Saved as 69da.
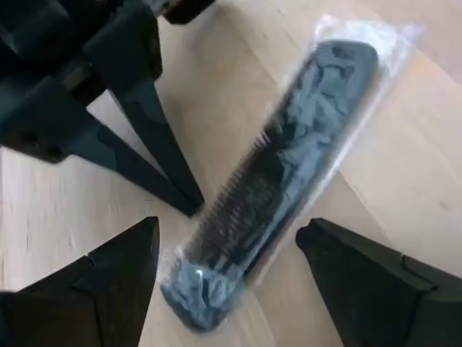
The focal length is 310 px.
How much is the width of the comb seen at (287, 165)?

I'd put it at 2.8 centimetres.

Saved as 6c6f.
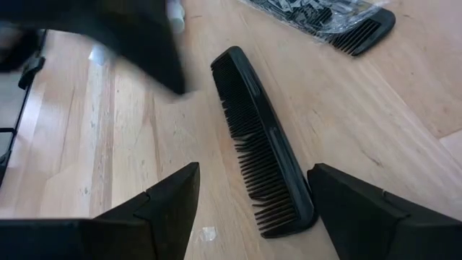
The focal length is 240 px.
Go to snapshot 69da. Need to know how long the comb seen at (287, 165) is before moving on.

Estimated 12.3 centimetres.

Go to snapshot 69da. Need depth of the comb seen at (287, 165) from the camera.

The comb seen at (287, 165) sits about 11.5 centimetres away.

